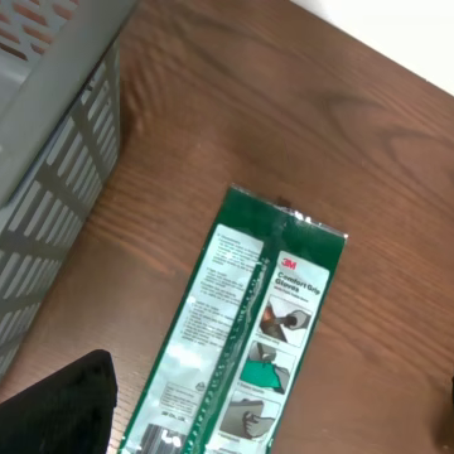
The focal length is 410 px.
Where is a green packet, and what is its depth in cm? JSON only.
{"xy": [226, 367], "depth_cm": 39.4}
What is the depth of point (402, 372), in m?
0.454
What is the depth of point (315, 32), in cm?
49.6
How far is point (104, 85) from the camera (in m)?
0.232
